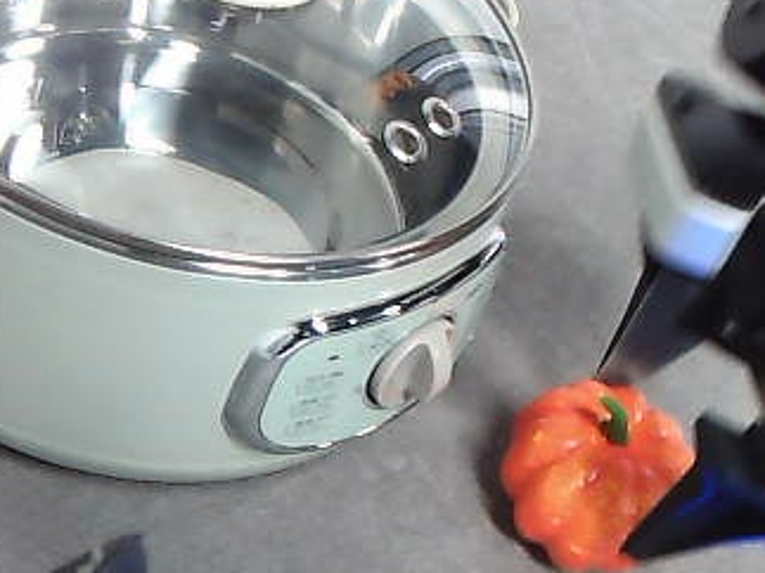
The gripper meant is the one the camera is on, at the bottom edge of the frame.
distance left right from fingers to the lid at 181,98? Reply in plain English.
15.0 cm to the left to line up with the lid at 181,98.
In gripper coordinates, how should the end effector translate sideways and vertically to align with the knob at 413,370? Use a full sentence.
It's 3.5 cm to the left and 7.0 cm down in the gripper's frame.
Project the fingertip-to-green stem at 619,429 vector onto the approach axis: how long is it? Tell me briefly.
28.6 cm from the fingertips.
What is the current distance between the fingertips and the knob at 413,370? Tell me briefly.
It's 25.3 cm.
